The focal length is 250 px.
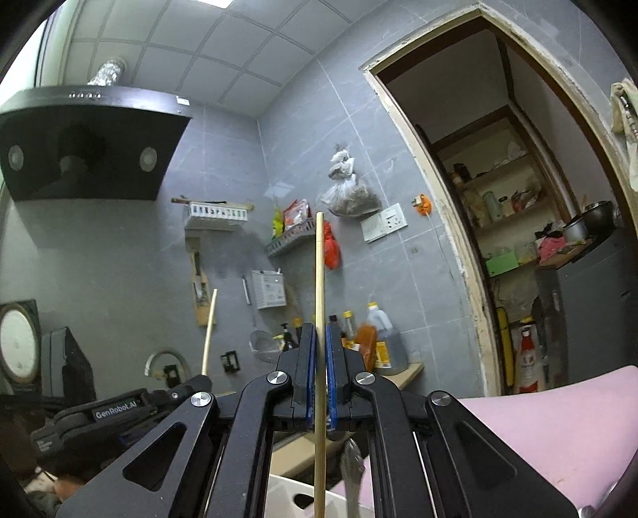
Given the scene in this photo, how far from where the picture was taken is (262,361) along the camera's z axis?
3.018 ft

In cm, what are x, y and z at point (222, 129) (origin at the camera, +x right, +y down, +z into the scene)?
(-53.8, -78.2, 117.9)

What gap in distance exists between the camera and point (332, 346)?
100 mm

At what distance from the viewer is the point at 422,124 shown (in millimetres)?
1753

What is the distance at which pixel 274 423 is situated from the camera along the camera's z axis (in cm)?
6.7

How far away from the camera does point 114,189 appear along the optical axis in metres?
0.637

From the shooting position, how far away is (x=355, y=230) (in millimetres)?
923

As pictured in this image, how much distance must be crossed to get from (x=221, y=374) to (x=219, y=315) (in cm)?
22.5

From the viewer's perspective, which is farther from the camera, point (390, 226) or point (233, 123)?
point (233, 123)

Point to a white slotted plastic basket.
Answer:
(291,494)

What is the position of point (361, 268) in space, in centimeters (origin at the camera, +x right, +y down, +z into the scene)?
(16.6, 0.9, 90.8)

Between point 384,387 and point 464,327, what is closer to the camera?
point 384,387

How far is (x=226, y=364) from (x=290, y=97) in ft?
4.624

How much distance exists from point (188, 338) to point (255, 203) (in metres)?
0.733

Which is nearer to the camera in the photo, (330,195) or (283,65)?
(330,195)

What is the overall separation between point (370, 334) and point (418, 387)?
0.282 meters

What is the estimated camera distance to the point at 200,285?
33.30 inches

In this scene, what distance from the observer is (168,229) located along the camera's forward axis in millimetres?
823
